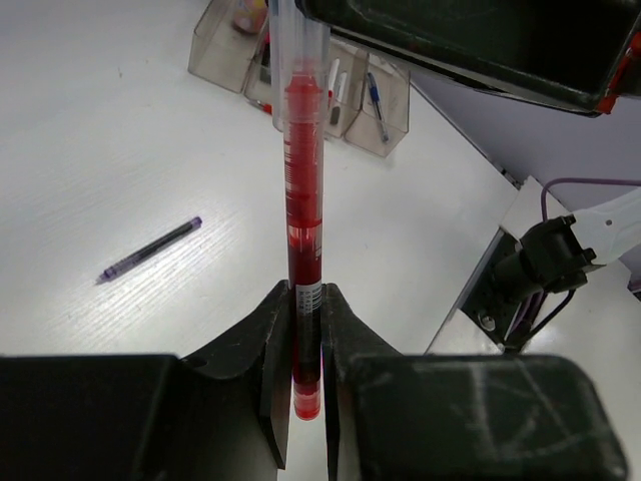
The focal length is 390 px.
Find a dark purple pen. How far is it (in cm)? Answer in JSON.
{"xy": [185, 229], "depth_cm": 41.6}
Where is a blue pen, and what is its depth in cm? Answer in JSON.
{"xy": [371, 75], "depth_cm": 68.8}
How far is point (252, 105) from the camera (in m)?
0.546
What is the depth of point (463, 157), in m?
0.706
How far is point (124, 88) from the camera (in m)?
0.469
